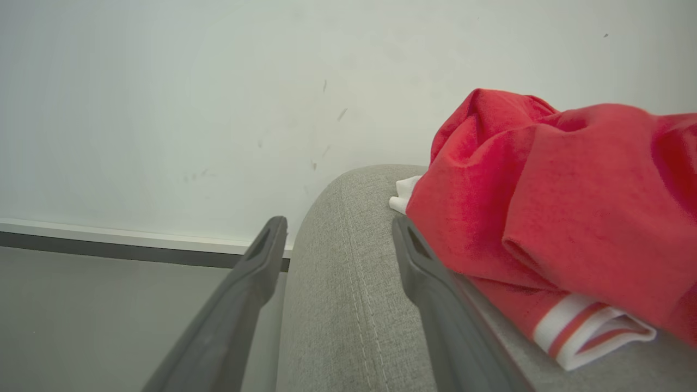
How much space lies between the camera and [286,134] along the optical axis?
40.7 centimetres

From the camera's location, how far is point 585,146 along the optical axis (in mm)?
104

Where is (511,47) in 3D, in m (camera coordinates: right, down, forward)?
(0.230, -0.240, 0.373)

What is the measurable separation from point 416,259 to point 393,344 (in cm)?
6.0

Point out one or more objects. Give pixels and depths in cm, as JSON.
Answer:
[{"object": "dark skirting strip", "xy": [109, 250], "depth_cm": 47.8}, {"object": "white wall", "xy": [218, 98], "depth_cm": 37.1}, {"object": "red striped garment", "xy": [572, 207], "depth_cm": 9.8}]

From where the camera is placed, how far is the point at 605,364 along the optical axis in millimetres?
108

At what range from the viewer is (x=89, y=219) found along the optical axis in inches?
17.50

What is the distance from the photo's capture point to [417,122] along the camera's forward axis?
0.42 meters

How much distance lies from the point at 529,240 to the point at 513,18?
0.41 meters

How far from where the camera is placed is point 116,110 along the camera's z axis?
1.193ft

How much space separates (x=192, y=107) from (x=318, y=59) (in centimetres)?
19.2

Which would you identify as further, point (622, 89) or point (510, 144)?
point (622, 89)

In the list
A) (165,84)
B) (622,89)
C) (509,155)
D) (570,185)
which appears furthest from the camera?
(622,89)

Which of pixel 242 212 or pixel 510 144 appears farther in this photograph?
pixel 242 212

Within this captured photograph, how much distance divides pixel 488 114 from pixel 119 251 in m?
0.62

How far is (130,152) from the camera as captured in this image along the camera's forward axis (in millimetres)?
395

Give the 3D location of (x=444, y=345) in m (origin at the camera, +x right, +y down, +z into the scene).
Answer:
(0.023, 0.033, 0.066)

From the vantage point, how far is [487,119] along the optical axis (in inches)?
6.47
